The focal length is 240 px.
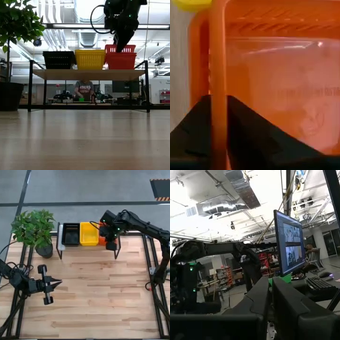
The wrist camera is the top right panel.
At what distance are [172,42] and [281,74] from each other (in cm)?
17.7

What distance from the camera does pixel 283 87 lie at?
17.9 centimetres

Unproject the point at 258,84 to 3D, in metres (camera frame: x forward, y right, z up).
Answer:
(0.171, 0.002, 0.000)

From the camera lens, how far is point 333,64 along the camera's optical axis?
0.19 meters

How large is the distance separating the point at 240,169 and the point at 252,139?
0.057ft

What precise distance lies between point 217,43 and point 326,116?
130 mm

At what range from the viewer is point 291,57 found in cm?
17.8

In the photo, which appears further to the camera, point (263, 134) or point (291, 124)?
point (291, 124)

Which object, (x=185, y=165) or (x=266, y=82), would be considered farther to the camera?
(x=266, y=82)

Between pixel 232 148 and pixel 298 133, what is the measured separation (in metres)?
0.10

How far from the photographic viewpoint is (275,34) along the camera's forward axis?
165 mm

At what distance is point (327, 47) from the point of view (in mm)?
187

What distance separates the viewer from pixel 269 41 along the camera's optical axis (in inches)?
6.72

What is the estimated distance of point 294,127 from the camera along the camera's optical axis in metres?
0.18

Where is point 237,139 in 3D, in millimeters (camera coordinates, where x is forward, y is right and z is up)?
(81, -6, -18)

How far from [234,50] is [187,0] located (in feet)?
0.18

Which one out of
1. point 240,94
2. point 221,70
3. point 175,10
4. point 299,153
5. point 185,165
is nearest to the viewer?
point 185,165

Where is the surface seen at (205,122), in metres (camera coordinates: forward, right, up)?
(0.077, -0.016, -0.012)

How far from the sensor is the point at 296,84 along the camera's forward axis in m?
0.18

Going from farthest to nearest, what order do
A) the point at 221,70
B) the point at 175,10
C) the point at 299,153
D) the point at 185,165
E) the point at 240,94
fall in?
the point at 175,10 → the point at 240,94 → the point at 221,70 → the point at 299,153 → the point at 185,165

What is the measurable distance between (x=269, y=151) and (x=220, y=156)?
24mm

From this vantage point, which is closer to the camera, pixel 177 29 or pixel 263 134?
pixel 263 134

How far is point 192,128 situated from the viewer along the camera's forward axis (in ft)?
0.24
